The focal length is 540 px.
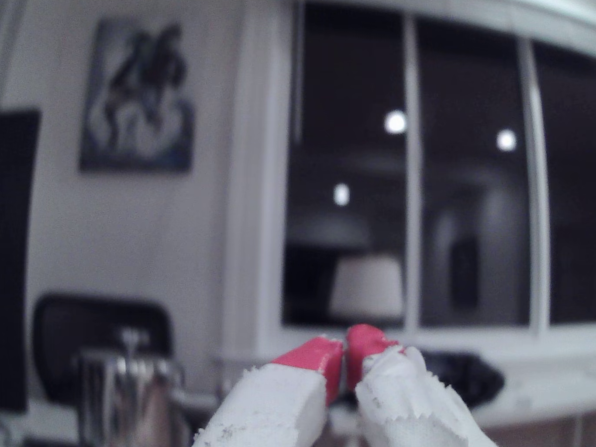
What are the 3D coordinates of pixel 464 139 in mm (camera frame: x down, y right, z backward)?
(-250, 489, -1511)

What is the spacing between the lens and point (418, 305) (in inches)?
57.63

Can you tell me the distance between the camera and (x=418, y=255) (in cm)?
147.5

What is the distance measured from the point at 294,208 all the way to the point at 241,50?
0.46 metres

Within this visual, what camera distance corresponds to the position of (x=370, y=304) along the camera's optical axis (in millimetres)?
1430

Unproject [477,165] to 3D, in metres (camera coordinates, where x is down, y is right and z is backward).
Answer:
(-0.174, 0.527, -1.512)

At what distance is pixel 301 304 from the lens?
141.9 centimetres

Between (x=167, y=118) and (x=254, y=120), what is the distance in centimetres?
23.4

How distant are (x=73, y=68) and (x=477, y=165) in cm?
121.3

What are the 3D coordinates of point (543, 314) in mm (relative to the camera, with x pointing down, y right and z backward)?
(273, 747, -1468)

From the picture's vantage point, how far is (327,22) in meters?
1.47

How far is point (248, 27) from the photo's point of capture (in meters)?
1.42

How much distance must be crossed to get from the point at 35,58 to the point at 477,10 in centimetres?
135.8

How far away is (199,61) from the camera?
55.10 inches

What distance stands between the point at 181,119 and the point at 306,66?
0.38m

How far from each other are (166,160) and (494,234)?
37.64 inches

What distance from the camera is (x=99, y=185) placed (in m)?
1.35

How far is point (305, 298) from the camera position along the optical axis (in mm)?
1421
